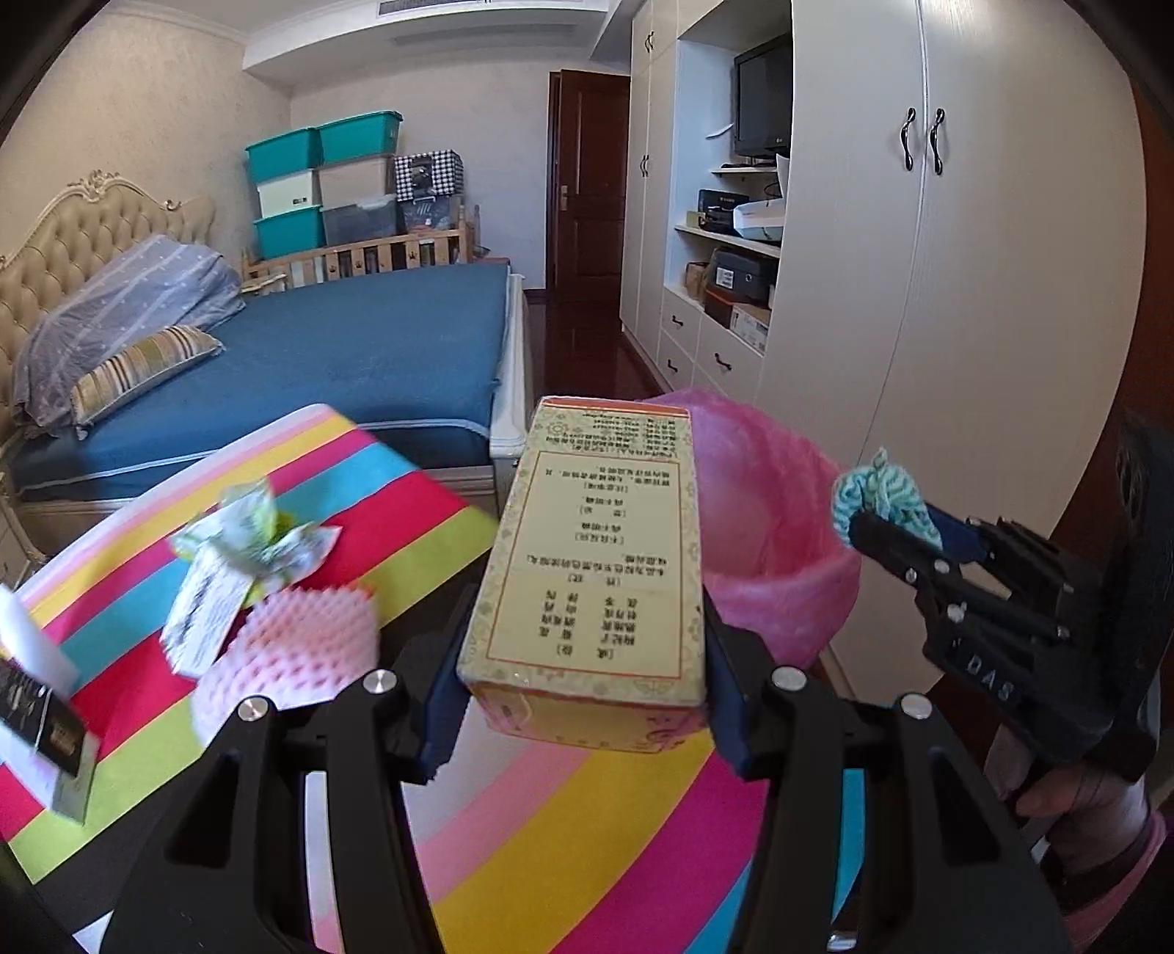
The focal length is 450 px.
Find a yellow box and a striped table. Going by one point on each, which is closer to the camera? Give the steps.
Yellow box: pixel (588, 544), depth ≈ 10.6 cm
Striped table: pixel (588, 830), depth ≈ 14.5 cm
Comparison: 10.6 < 14.5
Answer: yellow box
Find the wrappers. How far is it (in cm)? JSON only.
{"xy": [243, 558], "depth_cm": 19.4}
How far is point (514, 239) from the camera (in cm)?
354.3
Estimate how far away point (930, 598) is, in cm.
12.4
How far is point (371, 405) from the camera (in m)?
0.764
